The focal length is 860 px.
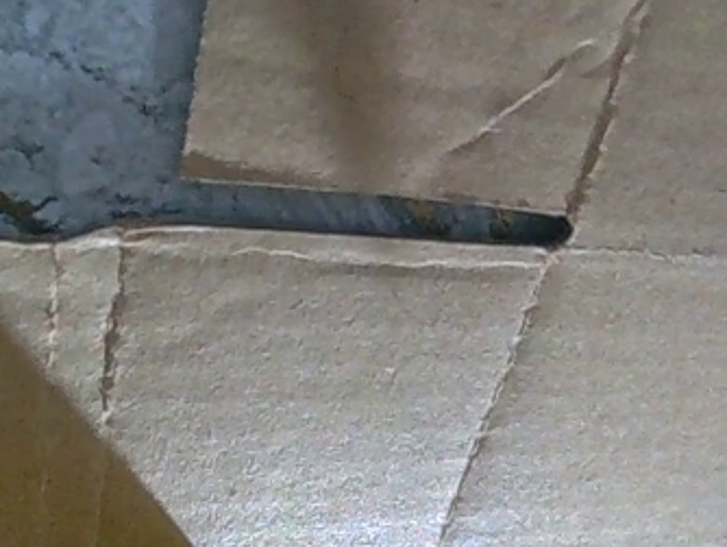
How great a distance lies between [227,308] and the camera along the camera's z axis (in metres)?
0.07

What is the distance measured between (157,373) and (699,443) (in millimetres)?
73

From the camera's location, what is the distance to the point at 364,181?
7.4 cm

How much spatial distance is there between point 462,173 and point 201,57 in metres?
0.03

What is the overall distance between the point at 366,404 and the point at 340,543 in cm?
1.8

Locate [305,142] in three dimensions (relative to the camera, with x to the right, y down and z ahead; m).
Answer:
(-0.005, -0.011, 0.070)

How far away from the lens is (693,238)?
93 mm

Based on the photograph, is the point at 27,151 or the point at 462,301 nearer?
the point at 27,151

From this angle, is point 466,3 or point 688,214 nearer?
point 466,3

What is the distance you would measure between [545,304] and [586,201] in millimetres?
12

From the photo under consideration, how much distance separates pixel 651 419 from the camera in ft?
0.34

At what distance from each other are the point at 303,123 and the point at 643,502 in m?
0.07

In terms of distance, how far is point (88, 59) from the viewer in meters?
0.06

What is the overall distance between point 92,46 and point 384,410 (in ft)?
0.15

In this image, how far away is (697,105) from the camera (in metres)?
0.08

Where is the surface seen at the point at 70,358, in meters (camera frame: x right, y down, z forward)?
(-0.025, 0.007, 0.071)

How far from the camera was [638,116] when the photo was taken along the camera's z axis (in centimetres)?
8.2

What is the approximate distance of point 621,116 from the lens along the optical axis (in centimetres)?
8.1

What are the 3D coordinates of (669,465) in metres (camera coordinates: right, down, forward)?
(0.040, 0.025, 0.111)

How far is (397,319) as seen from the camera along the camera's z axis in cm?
8.2
